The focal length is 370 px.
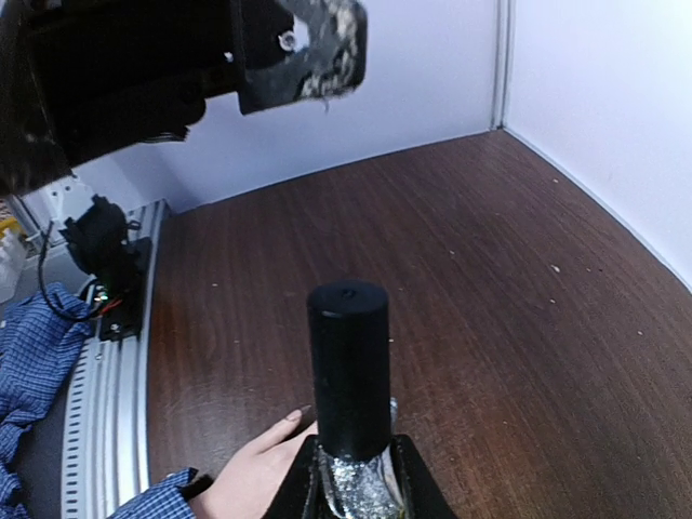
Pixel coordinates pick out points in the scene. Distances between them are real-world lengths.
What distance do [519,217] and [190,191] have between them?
0.567 m

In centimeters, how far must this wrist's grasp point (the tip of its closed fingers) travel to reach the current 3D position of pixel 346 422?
3.3

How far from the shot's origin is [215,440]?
0.319 meters

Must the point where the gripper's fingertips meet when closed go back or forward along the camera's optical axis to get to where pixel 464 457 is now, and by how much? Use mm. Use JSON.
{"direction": "forward", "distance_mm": 194}

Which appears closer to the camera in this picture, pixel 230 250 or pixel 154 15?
pixel 154 15

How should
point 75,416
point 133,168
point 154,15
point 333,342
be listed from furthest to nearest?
point 133,168, point 75,416, point 154,15, point 333,342

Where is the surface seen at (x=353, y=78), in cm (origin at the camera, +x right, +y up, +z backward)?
(0.0, 3.6, -6.8)

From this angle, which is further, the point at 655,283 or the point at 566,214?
the point at 566,214

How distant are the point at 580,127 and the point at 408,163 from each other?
0.323 metres

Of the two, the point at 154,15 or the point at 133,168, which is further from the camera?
the point at 133,168

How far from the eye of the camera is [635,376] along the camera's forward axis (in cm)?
30.4

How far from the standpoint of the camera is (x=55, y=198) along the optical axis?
33.3cm

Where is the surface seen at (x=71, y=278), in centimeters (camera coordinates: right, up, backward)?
(-48.5, -3.8, -51.0)

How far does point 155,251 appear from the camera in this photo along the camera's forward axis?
536 mm

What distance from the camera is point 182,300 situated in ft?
1.503

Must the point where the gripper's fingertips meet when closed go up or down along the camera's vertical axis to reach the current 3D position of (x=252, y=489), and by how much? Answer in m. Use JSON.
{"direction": "down", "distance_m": 0.138}

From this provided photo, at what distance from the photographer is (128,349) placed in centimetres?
40.4

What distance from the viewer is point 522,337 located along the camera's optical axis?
0.364 metres

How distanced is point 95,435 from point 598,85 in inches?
33.64

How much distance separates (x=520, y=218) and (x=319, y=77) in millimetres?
496

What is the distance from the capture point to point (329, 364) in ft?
0.212

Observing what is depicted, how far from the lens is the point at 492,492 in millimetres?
259

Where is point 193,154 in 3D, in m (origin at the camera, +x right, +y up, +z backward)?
(-0.279, 0.181, -0.592)

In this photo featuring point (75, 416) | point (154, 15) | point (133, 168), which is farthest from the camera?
point (133, 168)

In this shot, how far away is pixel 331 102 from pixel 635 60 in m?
0.512

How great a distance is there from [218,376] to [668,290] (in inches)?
23.06

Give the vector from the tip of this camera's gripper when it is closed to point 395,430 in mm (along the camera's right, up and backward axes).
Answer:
(39, -107, -221)
